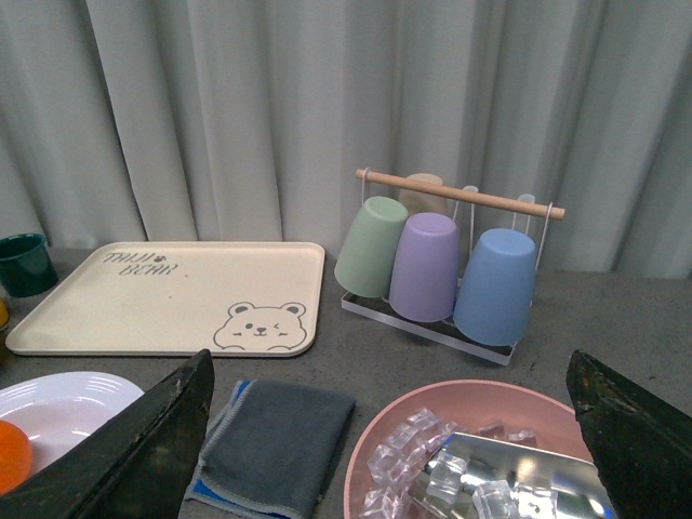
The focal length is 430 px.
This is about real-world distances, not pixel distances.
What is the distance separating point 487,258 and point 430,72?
11.76 inches

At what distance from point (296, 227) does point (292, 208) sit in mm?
37

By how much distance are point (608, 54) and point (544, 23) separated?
0.355ft

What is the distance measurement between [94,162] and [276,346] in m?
0.413

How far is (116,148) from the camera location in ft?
2.123

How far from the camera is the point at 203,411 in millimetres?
93

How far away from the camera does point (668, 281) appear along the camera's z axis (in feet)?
2.178

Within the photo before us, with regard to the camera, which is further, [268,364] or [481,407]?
[268,364]

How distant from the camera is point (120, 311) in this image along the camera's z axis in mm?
586

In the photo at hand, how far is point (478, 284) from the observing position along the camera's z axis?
43.3 cm

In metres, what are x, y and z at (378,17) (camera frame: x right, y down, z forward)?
(0.041, -0.310, 0.537)

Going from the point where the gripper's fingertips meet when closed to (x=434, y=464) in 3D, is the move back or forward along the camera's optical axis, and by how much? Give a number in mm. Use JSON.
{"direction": "forward", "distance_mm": 207}

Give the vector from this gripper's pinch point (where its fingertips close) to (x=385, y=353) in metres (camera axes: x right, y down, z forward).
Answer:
(0.039, 0.084, 0.422)

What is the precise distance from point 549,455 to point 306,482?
7.55 inches

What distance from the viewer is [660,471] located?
7.4 centimetres

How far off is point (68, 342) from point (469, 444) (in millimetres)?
493

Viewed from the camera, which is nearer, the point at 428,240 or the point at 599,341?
the point at 428,240

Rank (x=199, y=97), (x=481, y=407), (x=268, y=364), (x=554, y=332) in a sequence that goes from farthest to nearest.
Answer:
(x=199, y=97) → (x=554, y=332) → (x=268, y=364) → (x=481, y=407)

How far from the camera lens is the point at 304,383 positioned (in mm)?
478

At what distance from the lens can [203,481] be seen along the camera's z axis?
0.361 m

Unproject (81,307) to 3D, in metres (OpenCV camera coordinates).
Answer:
(-0.370, 0.060, 0.597)

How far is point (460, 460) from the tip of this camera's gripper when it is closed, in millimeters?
246

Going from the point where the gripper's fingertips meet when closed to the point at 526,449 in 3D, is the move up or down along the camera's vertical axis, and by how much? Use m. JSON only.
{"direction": "down", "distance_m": 0.107}

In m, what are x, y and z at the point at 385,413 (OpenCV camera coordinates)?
(0.029, 0.110, 0.319)

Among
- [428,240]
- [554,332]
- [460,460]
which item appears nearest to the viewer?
[460,460]

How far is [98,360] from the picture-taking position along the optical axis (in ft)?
1.686

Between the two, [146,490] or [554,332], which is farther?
[554,332]
